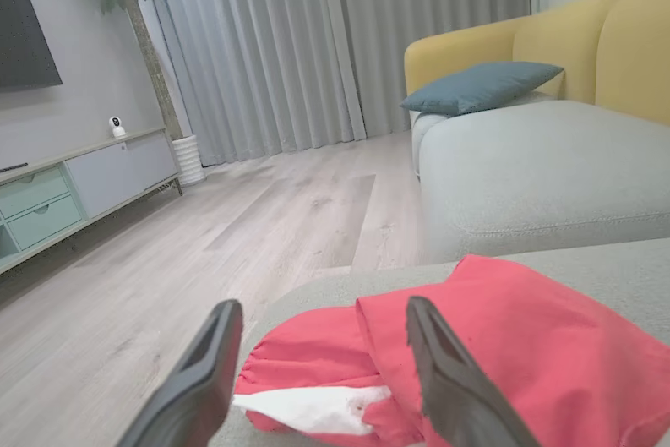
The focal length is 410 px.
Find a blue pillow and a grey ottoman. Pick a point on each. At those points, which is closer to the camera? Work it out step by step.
Blue pillow: pixel (474, 90), depth ≈ 155.9 cm
Grey ottoman: pixel (552, 175), depth ≈ 70.5 cm
Comparison: 70.5 < 155.9
Closer: grey ottoman
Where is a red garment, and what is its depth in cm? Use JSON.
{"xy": [597, 384], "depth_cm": 19.0}
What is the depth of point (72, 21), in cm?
263.1
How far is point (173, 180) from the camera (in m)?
3.078
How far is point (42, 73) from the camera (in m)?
2.289
